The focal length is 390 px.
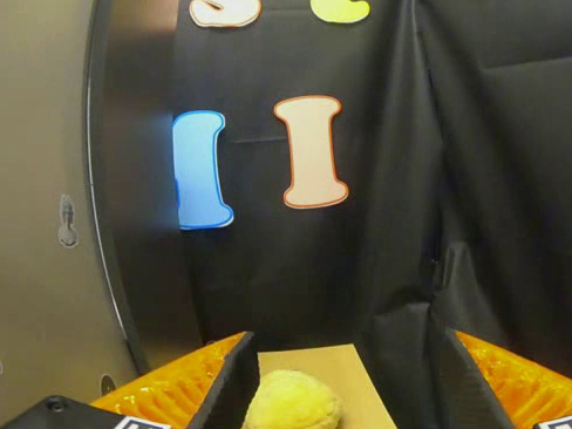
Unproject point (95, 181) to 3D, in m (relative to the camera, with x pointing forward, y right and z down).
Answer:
(0.334, -0.189, -0.032)

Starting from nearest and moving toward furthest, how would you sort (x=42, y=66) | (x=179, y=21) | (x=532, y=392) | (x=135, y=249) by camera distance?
(x=532, y=392) < (x=42, y=66) < (x=135, y=249) < (x=179, y=21)

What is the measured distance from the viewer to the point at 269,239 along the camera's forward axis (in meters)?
0.91

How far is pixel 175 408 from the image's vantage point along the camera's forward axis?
0.308 ft

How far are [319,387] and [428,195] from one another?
22.46 inches

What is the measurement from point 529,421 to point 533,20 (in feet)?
2.34

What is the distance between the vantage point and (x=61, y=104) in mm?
274

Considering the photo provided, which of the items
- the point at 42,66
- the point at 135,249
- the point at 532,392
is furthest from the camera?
the point at 135,249

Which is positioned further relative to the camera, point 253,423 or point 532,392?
point 253,423

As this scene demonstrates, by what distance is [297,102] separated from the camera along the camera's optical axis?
86.5 cm

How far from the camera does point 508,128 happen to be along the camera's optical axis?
0.59 metres

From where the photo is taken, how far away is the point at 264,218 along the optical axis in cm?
89.8

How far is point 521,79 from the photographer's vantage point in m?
0.54

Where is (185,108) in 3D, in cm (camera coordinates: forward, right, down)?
(83.0, -24.4, -27.5)

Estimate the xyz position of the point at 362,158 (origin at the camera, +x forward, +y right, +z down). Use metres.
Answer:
(0.900, 0.189, -0.156)

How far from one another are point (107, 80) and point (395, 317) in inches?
35.41

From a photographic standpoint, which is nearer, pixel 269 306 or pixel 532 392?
pixel 532 392

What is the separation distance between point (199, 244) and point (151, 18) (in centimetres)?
59.1

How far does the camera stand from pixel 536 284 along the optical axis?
0.58 metres

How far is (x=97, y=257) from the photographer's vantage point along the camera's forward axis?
13.49 inches

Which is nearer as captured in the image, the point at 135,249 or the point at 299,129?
the point at 135,249

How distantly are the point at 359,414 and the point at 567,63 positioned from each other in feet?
2.49

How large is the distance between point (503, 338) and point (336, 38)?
92.0 cm
